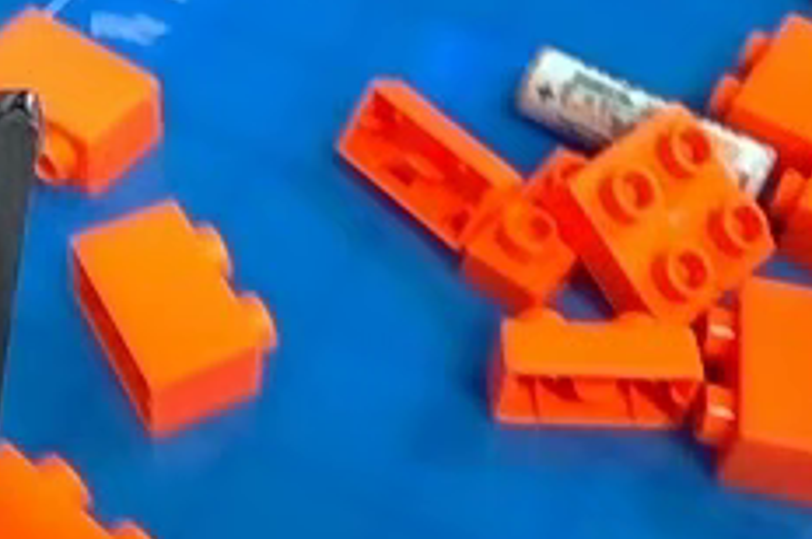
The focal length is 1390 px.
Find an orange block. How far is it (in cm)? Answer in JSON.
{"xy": [187, 344], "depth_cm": 20.7}
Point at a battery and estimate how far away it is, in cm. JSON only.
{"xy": [568, 99], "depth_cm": 25.4}
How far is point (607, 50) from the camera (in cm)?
27.7
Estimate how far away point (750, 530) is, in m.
0.21
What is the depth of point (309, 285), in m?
0.23
